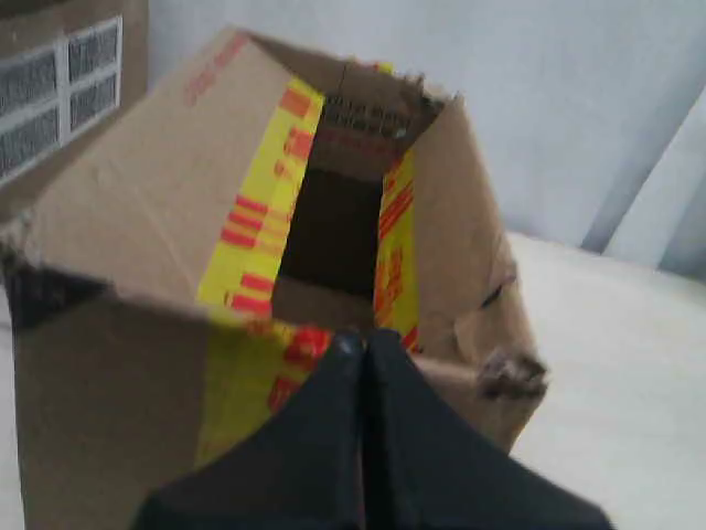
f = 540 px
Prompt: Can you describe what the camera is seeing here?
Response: An open, somewhat battered cardboard box with yellow and red tape sits on a pale surface in front of a light grey background. Part of another brown cardboard item with white printed labels shows at the upper left. Dark, blurry gripper fingers reach in from the bottom of the view.

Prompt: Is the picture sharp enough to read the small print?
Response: No, the image is soft and blurry, so the small print can't be read.

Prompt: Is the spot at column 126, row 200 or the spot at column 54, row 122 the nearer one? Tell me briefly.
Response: I'd say the spot at column 126, row 200.

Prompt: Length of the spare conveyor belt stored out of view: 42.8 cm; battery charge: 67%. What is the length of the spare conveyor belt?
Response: 42.8 cm

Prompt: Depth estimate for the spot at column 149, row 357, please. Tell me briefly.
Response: Looks like 0.177 m.

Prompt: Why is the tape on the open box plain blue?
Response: The tape isn't blue; it's yellow with red markings.

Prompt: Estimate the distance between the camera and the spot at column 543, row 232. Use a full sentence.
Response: The camera is 0.739 m from the spot at column 543, row 232.

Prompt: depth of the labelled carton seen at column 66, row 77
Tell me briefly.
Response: Roughly 0.436 m from the viewpoint.

